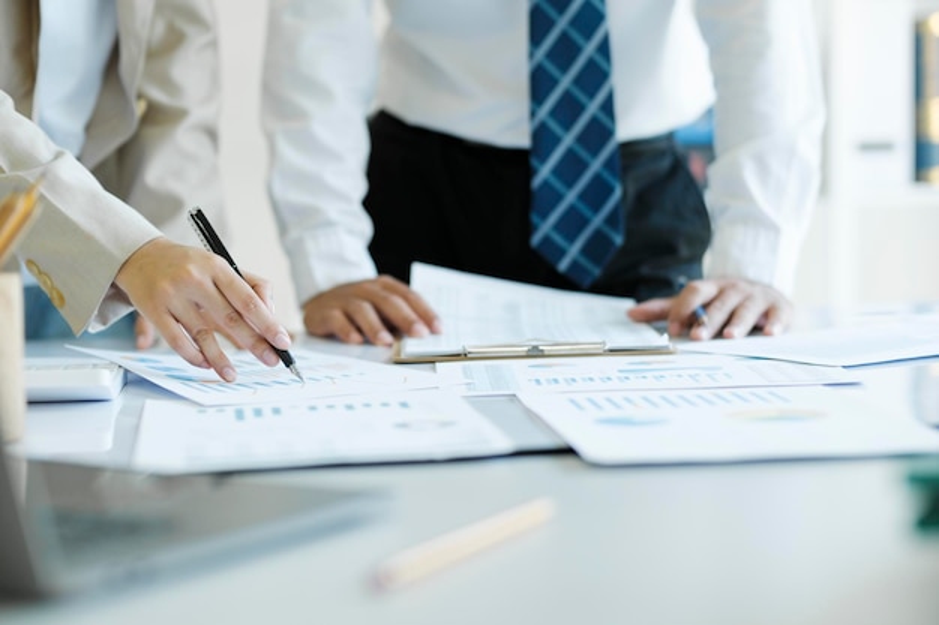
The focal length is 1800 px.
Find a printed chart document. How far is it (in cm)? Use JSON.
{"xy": [632, 375], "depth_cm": 126.6}
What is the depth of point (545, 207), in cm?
170.9
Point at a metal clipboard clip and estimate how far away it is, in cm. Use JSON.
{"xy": [533, 349], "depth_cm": 139.7}
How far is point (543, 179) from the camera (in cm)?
170.5
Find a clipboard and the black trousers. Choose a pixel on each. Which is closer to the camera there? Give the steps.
Clipboard: at (527, 352), depth ≈ 139.5 cm
Black trousers: at (497, 203), depth ≈ 178.5 cm
Compare the depths: 139.5 < 178.5
Answer: clipboard
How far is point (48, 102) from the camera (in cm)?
163.0
